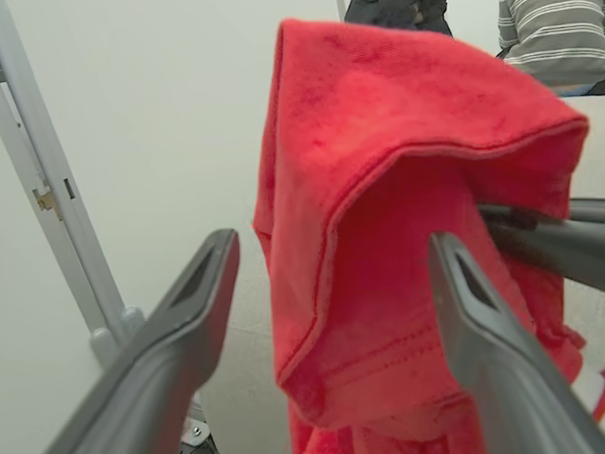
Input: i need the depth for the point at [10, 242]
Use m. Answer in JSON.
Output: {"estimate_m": 0.721}
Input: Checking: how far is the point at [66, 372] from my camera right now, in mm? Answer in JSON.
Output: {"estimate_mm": 800}
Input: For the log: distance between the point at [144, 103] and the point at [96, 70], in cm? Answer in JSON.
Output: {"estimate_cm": 10.2}
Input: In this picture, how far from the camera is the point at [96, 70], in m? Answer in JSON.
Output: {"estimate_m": 0.815}
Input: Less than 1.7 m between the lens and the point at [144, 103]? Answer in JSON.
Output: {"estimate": true}
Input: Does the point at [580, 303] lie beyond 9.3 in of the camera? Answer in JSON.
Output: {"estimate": true}
